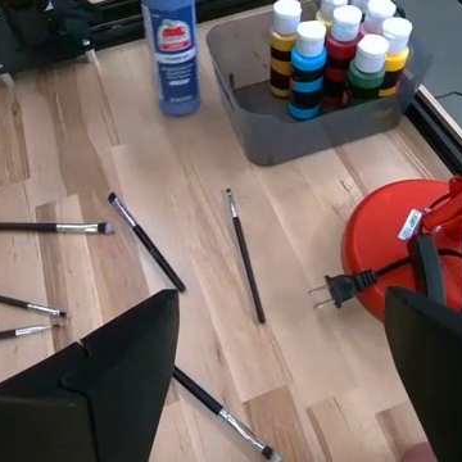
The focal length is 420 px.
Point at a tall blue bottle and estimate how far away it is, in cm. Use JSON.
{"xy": [171, 32], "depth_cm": 39.8}
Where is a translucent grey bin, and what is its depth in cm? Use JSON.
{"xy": [280, 139], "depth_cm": 39.6}
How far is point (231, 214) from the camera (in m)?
0.403
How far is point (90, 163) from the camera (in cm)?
44.4
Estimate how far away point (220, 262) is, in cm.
38.0
